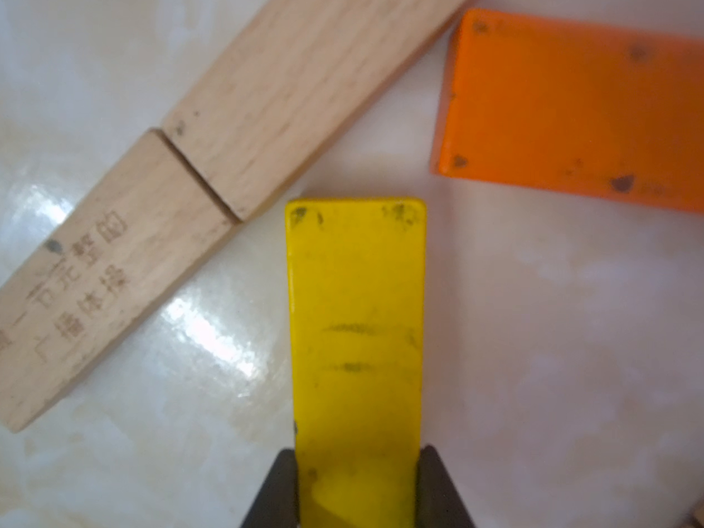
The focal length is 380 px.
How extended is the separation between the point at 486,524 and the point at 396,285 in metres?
0.079

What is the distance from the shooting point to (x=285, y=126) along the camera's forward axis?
0.239 ft

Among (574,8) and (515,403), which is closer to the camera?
(574,8)

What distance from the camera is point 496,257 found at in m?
0.093

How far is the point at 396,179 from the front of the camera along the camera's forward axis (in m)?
0.089

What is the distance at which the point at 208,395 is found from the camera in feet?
0.339

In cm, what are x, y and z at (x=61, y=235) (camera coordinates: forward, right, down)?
(7.9, -6.2, -0.6)

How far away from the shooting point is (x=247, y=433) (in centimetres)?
10.6

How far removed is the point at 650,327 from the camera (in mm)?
96

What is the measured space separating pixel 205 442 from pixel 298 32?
10.0 centimetres

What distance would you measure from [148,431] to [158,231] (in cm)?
6.0

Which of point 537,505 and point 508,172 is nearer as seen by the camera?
point 508,172

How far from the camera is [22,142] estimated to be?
0.089 meters

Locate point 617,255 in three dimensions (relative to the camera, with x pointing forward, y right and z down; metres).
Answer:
(0.092, 0.065, -0.002)

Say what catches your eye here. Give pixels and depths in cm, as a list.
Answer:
- yellow block (356, 326): 8.0 cm
- orange block (655, 117): 7.1 cm

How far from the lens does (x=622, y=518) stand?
0.109 meters

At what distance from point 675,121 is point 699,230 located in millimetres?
34
